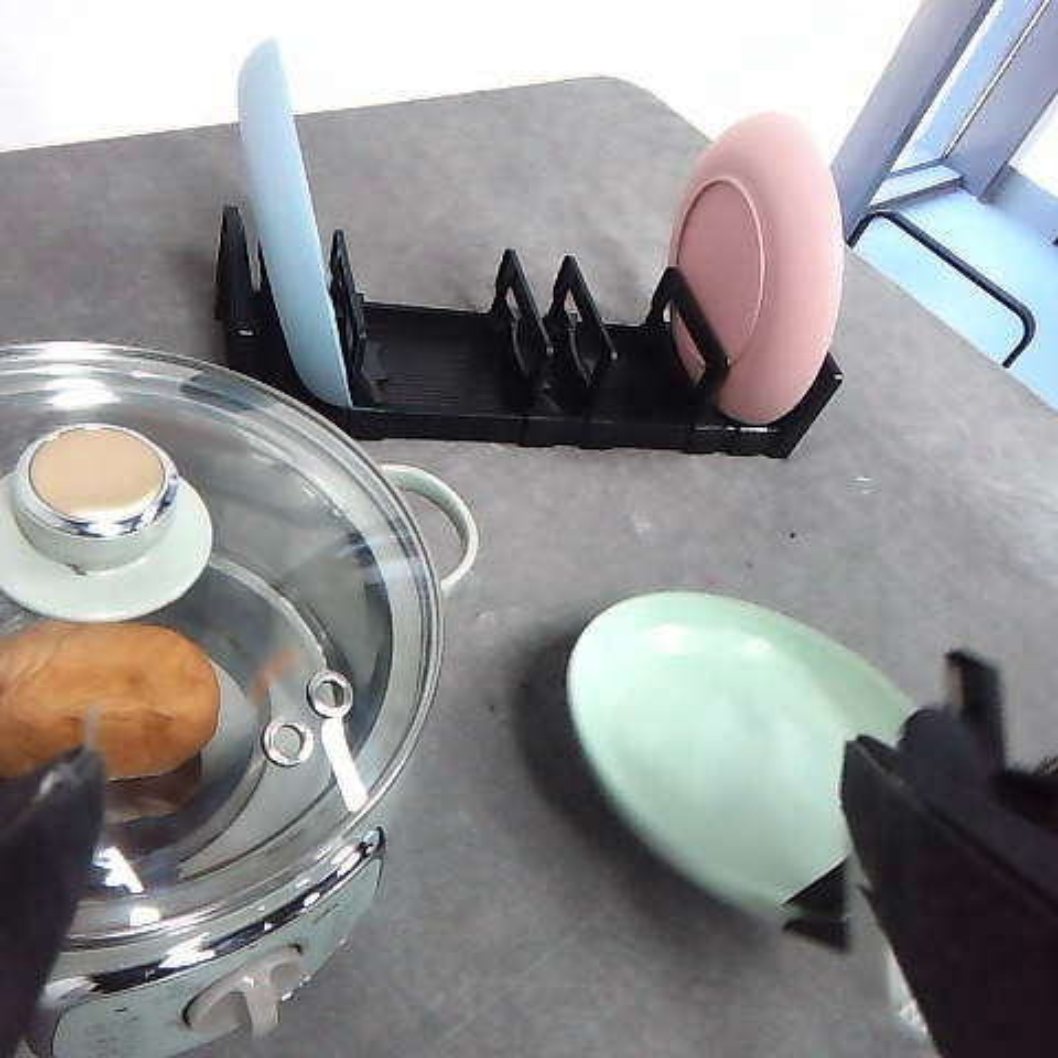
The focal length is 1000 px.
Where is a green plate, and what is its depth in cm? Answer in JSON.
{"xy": [715, 710], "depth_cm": 54.6}
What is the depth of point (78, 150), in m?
0.749
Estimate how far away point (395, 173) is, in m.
0.857
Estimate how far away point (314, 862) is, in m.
0.312
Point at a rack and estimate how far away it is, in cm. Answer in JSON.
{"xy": [510, 373], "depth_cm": 70.1}
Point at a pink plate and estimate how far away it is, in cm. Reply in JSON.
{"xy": [759, 254], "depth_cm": 61.1}
